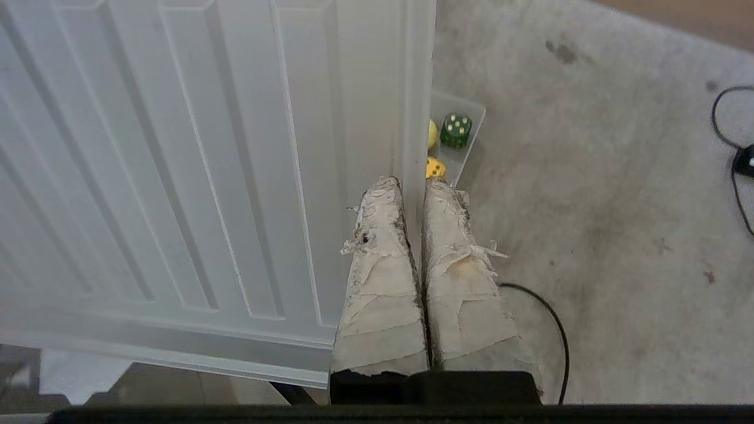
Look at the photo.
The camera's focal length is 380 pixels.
The physical width of the green die comes out to 5.1cm.
Seen from the camera, the green die lies at a depth of 68.9cm.
